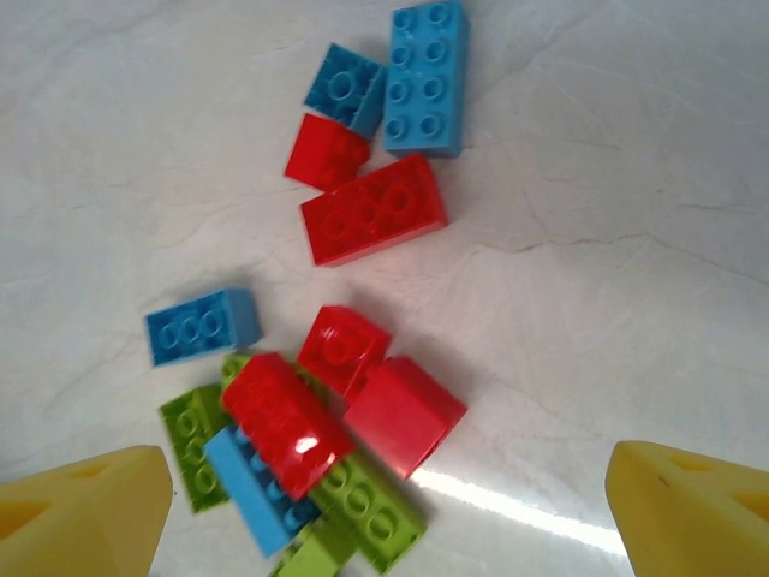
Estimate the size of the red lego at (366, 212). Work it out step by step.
Real size ≈ 6.5 cm
Endpoints: (308, 234), (437, 187)
Apparent size = √((437 - 308)² + (234 - 187)²) = 137 px
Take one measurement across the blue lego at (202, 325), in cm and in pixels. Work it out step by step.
Real size ≈ 3.0 cm
Endpoints: (196, 298), (208, 352)
Apparent size = √((208 - 196)² + (352 - 298)²) = 55 px
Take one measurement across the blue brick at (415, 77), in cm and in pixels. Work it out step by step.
Real size ≈ 3.4 cm
Endpoints: (389, 76), (464, 80)
Apparent size = √((464 - 389)² + (80 - 76)²) = 75 px
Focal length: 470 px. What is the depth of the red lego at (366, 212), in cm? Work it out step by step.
Distance from the camera = focal length · real size / apparent size = 470 · 6.5 / 137 = 22.3 cm
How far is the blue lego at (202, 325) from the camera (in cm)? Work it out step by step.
Distance from the camera = focal length · real size / apparent size = 470 · 3.0 / 55 = 25.6 cm
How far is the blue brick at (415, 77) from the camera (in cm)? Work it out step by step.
Distance from the camera = focal length · real size / apparent size = 470 · 3.4 / 75 = 21.3 cm
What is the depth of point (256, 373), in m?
0.23
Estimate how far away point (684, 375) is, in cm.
18.1
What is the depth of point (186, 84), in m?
0.29
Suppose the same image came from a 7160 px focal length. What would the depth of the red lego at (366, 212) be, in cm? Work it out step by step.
Distance from the camera = focal length · real size / apparent size = 7160 · 6.5 / 137 = 339.7 cm
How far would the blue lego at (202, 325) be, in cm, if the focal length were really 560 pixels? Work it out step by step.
Distance from the camera = focal length · real size / apparent size = 560 · 3.0 / 55 = 30.5 cm
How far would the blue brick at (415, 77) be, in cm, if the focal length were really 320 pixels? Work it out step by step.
Distance from the camera = focal length · real size / apparent size = 320 · 3.4 / 75 = 14.5 cm
